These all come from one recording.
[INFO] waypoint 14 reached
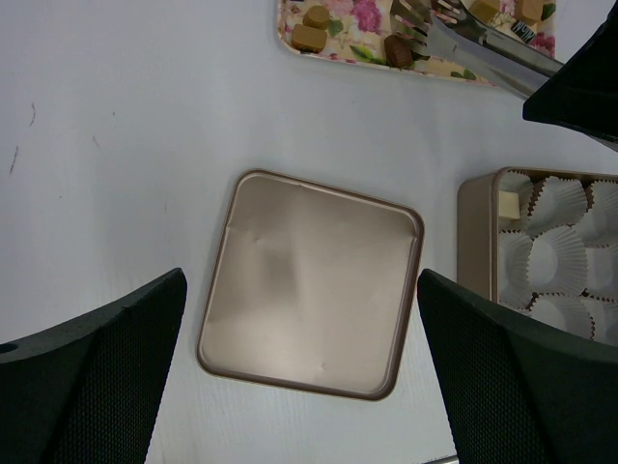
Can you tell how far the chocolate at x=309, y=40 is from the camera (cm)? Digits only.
34.8

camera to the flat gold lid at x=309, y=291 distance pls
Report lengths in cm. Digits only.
35.3

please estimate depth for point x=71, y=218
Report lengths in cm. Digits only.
31.8

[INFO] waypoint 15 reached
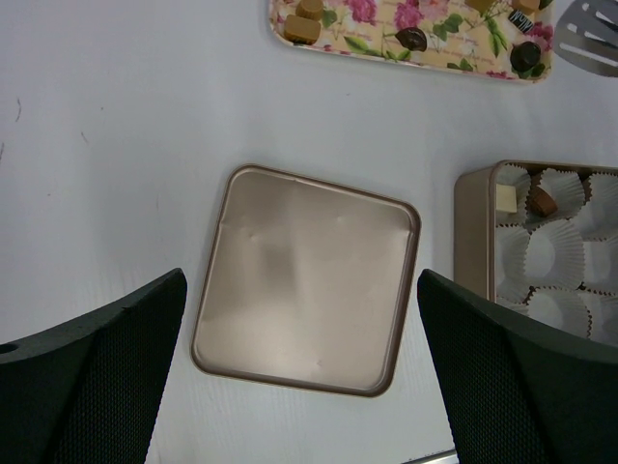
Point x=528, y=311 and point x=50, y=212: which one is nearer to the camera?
point x=50, y=212

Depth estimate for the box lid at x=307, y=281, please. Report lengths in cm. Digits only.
34.9

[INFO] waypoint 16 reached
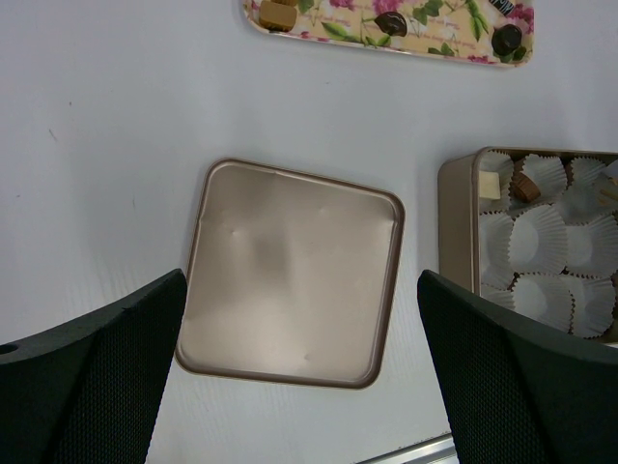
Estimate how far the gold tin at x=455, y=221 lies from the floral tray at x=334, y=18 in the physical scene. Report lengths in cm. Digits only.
22.0

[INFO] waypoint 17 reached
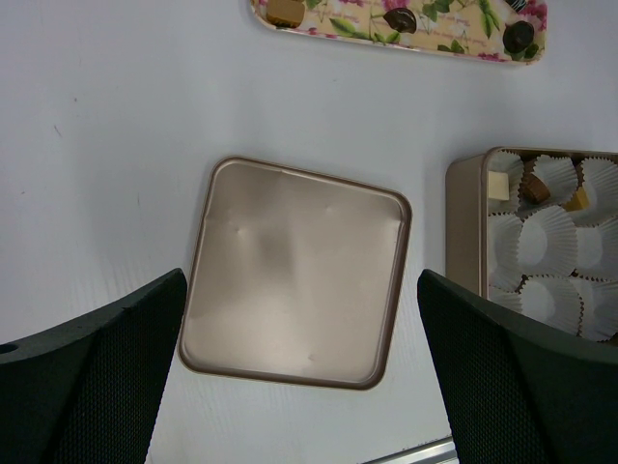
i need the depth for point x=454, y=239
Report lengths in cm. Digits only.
36.0

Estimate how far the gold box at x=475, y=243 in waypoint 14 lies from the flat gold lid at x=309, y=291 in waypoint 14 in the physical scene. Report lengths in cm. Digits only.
16.2

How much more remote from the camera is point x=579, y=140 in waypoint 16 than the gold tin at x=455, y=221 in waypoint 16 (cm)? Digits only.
7.0

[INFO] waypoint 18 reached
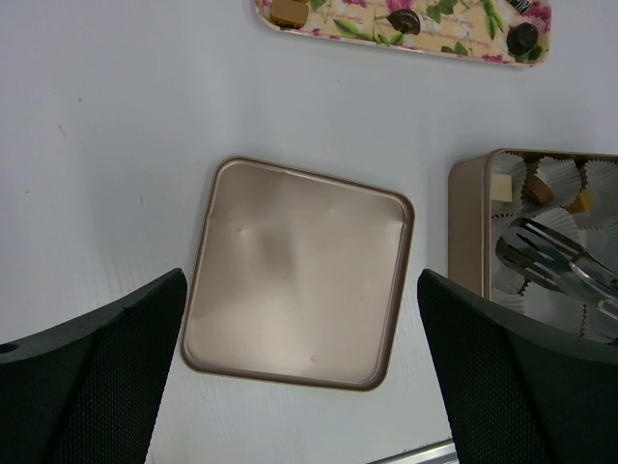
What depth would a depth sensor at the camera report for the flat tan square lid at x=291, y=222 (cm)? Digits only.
34.0

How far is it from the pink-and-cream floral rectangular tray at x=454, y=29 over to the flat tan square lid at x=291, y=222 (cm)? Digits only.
25.1

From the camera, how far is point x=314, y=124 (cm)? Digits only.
34.4

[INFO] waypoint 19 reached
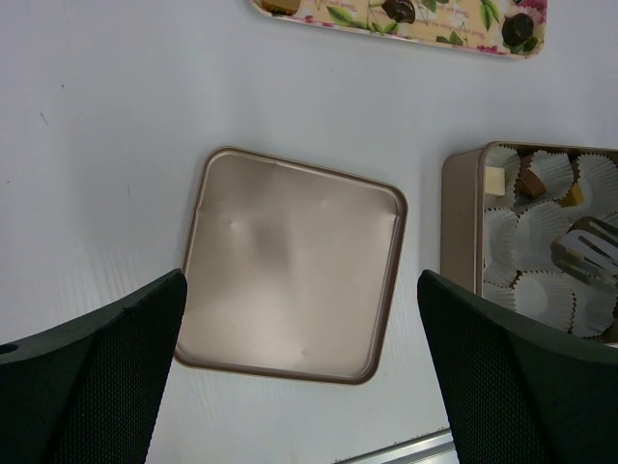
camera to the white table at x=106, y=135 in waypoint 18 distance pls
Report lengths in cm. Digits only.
30.7

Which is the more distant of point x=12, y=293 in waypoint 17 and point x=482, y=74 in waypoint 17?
point x=482, y=74 in waypoint 17

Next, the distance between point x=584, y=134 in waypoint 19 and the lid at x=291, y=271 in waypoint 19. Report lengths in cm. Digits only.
35.2

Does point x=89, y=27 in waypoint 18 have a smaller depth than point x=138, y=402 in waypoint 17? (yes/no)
No

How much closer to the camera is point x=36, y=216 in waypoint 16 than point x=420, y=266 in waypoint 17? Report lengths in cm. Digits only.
6.9

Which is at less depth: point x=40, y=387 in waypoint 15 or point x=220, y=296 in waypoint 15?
point x=40, y=387 in waypoint 15

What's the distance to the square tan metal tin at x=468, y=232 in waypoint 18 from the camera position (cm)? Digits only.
34.5

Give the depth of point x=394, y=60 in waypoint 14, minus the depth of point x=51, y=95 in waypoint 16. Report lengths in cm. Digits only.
6.0

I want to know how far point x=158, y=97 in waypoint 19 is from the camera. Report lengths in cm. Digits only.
30.7

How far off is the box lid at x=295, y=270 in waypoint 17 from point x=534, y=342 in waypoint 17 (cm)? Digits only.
27.0

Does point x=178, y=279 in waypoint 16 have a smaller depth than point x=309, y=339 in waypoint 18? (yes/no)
Yes

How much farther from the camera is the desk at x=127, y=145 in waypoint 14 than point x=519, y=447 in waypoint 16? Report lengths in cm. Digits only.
24.8

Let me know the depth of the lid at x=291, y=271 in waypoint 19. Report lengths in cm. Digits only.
33.7

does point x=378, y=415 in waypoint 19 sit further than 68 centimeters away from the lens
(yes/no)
No

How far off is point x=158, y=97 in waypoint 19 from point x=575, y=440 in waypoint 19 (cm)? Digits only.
33.0

